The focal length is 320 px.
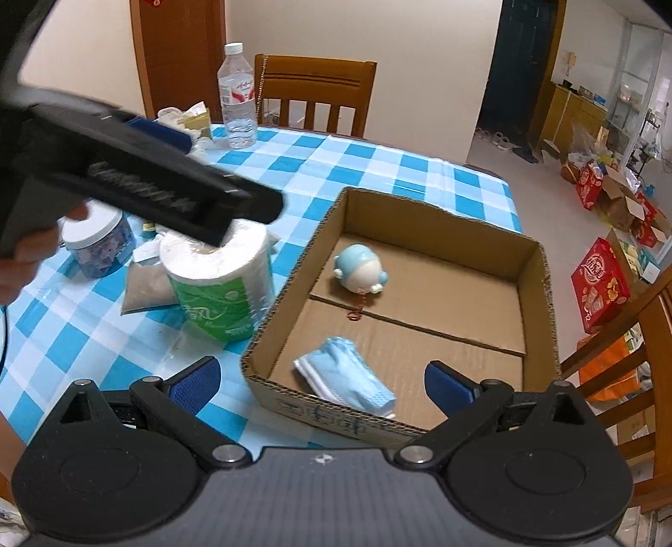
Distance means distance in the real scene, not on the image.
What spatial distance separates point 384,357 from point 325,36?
6.942ft

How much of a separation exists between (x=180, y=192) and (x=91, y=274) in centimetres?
37.1

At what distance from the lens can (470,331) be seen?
12.40 inches

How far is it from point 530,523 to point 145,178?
0.439 ft

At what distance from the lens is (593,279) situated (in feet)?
4.260

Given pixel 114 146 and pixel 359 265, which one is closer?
pixel 114 146

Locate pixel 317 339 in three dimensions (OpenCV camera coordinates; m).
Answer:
(-0.018, 0.063, 0.302)

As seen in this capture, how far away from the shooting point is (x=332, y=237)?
1.196 feet

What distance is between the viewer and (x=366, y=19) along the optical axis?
4.945ft

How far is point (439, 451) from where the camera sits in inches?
2.20

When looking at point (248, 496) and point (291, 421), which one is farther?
point (291, 421)

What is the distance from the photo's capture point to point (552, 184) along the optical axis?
94.41 inches

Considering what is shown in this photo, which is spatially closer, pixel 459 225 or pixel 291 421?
pixel 291 421

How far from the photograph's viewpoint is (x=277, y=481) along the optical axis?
0.154ft

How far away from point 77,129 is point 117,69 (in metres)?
1.673

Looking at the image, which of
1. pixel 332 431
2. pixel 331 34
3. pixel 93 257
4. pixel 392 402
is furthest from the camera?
pixel 331 34

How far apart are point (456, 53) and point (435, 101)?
0.374m

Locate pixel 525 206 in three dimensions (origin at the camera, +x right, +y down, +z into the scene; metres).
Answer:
(1.402, -0.505, 2.012)

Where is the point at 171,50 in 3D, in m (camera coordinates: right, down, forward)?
(-1.167, -1.640, 1.646)

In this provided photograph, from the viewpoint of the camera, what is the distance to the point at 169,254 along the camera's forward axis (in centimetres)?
24.9

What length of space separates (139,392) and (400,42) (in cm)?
214.7

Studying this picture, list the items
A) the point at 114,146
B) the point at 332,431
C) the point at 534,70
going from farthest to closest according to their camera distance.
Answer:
the point at 534,70 > the point at 332,431 > the point at 114,146

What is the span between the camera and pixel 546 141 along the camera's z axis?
9.140 feet
